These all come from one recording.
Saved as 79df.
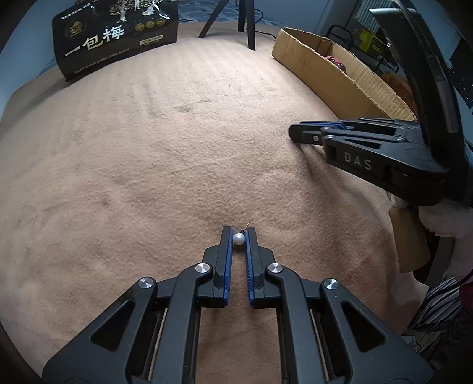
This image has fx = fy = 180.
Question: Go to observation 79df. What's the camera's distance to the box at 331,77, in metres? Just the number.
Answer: 0.185

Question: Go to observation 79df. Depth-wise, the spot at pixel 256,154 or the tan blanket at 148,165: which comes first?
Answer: tan blanket at 148,165

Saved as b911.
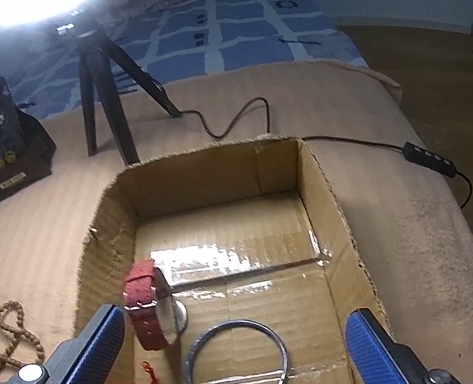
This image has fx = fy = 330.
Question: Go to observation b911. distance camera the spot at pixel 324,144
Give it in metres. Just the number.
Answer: 0.346

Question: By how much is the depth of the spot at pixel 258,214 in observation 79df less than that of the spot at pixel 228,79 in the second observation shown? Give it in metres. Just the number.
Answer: 0.336

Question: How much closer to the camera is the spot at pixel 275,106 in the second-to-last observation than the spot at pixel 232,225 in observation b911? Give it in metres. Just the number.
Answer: 0.082

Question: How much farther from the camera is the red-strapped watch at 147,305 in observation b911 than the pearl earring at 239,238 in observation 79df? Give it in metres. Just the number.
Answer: 0.064

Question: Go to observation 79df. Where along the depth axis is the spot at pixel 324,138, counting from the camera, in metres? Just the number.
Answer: 0.108

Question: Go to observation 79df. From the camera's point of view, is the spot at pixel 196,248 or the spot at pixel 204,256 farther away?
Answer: spot at pixel 196,248

